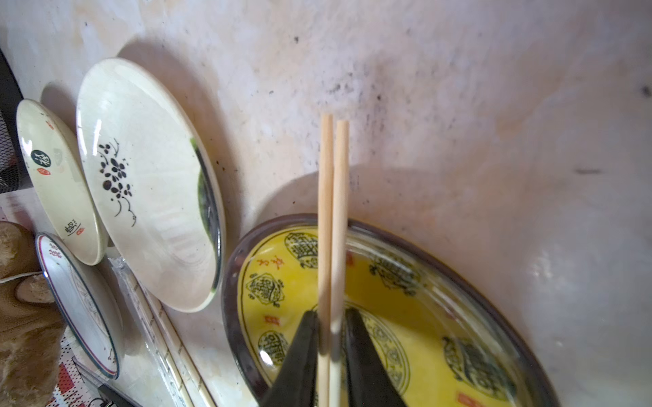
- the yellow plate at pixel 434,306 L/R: right
